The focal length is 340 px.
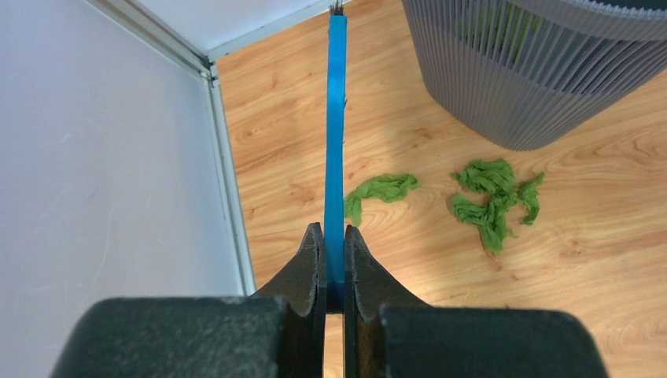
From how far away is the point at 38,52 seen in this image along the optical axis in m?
0.345

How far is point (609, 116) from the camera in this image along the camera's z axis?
1.309ft

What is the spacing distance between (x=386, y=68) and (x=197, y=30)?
315 mm

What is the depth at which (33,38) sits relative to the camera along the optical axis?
0.344 metres

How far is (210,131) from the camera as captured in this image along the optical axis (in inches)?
22.82

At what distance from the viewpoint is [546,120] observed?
28.9 centimetres

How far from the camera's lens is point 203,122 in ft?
1.925

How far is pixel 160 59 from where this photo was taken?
1.724 ft

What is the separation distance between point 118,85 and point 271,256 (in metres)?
0.302

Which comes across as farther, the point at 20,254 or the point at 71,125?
the point at 71,125

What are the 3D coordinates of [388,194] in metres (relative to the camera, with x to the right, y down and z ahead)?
(0.065, 0.003, 0.456)

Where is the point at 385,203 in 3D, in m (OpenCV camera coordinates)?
(0.061, 0.015, 0.460)

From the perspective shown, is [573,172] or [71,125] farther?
[573,172]

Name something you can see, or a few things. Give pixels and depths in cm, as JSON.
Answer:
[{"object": "thin blue brush", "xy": [336, 119], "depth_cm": 13.8}]

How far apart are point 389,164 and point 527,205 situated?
17.7 cm

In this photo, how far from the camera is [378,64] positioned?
49.3 centimetres

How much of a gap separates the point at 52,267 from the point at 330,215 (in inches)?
12.31

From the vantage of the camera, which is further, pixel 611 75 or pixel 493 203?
pixel 493 203
